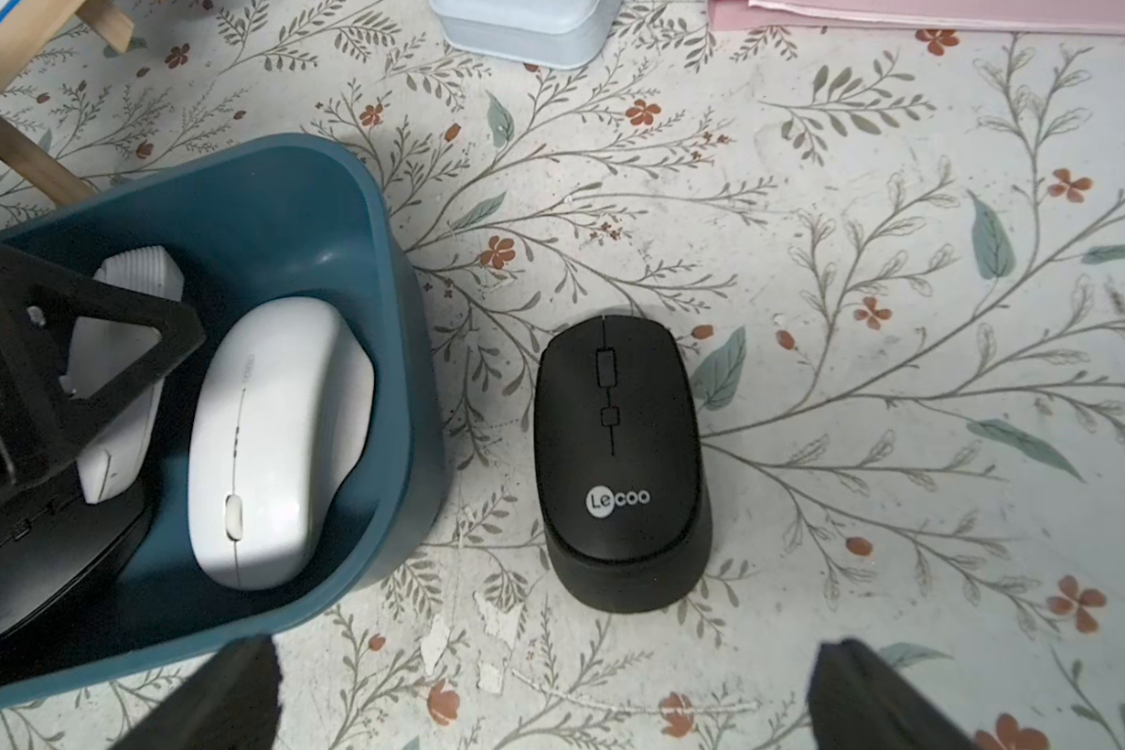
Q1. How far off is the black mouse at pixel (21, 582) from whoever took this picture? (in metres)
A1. Approximately 0.235 metres.

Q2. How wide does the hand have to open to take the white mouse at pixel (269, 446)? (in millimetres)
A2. Looks like 63 millimetres.

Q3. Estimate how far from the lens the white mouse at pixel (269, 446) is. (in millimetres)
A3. It's roughly 231 millimetres from the lens.

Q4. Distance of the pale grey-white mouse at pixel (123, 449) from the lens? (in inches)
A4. The depth is 8.6 inches.

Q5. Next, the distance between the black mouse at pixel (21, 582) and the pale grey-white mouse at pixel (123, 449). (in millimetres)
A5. Estimated: 74 millimetres.

